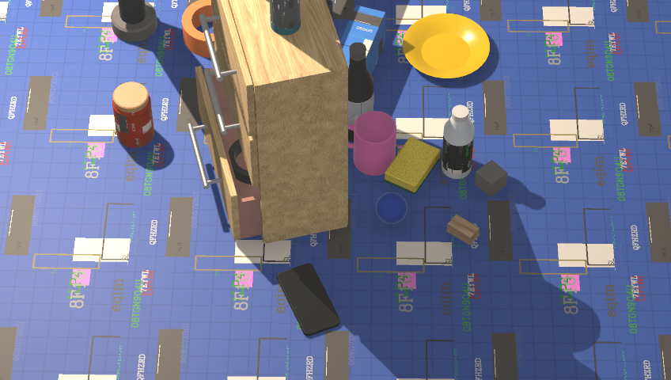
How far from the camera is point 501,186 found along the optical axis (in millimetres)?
3626

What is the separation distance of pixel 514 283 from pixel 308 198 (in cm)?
39.6

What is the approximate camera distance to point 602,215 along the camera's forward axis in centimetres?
359.7

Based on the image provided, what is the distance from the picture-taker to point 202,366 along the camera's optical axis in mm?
3403

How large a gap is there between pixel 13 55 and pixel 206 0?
38.9cm

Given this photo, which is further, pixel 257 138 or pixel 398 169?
pixel 398 169

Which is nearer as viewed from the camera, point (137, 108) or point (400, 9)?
point (137, 108)

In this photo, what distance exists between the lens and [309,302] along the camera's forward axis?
3.474m

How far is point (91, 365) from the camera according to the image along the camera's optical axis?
340.5cm

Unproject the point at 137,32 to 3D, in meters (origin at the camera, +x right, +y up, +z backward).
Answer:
(-0.386, 0.306, -3.838)

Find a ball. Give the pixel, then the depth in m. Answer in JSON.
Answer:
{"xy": [391, 207], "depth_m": 3.545}

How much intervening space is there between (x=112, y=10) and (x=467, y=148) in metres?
0.783

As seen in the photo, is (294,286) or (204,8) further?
(204,8)

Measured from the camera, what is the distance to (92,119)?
3.742 meters

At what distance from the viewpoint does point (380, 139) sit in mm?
3688

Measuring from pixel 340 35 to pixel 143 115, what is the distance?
466 mm

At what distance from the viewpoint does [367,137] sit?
3.682 meters

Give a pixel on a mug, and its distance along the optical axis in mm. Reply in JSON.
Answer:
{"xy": [373, 142], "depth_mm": 3584}

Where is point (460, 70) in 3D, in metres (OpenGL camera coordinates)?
(0.240, 0.231, -3.802)
